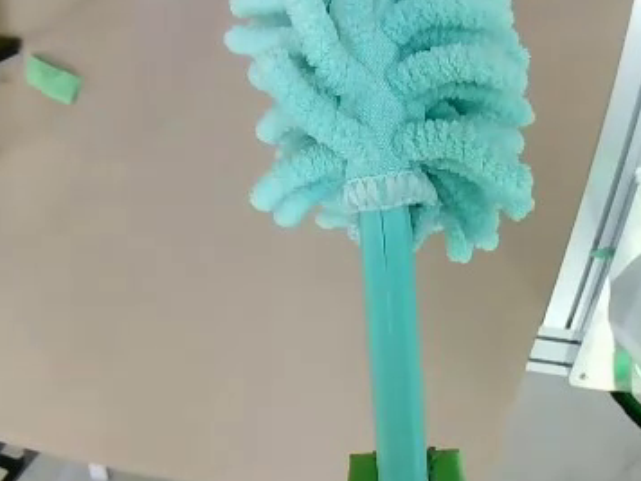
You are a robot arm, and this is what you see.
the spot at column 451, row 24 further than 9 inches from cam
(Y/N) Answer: N
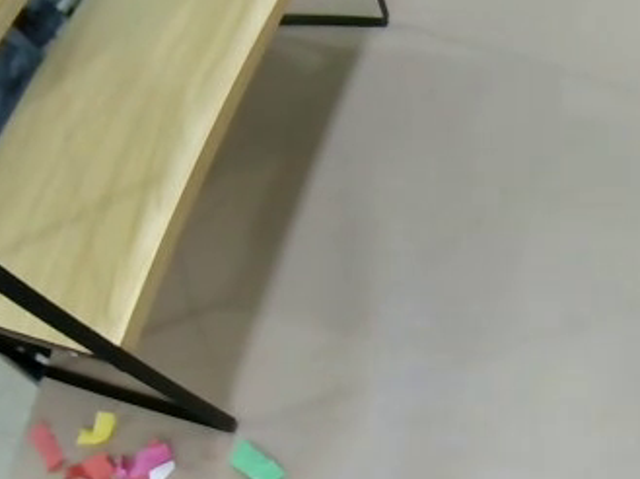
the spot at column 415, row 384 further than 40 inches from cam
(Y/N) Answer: N
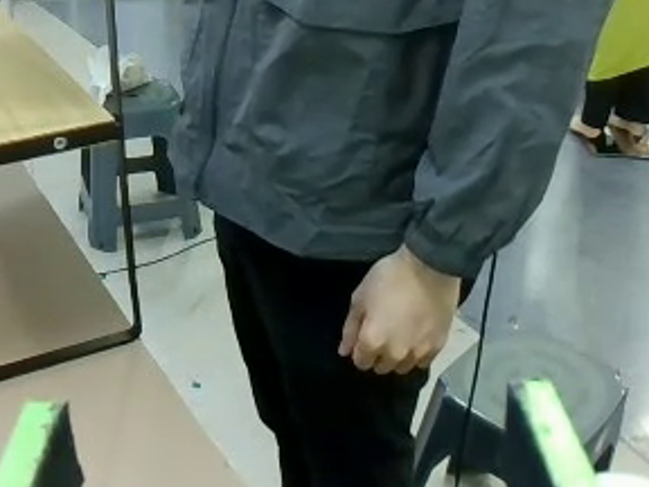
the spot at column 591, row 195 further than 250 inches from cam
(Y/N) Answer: N
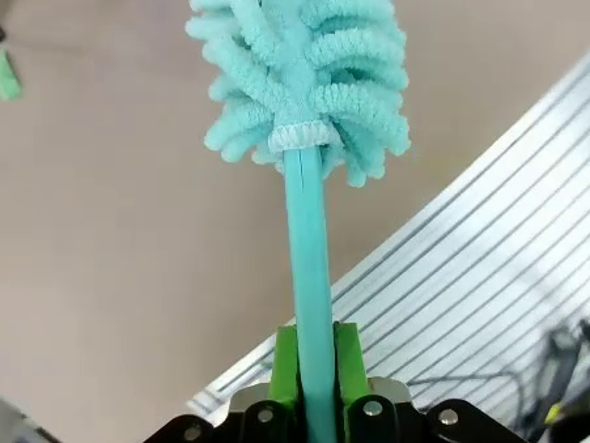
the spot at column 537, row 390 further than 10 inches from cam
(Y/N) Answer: Y
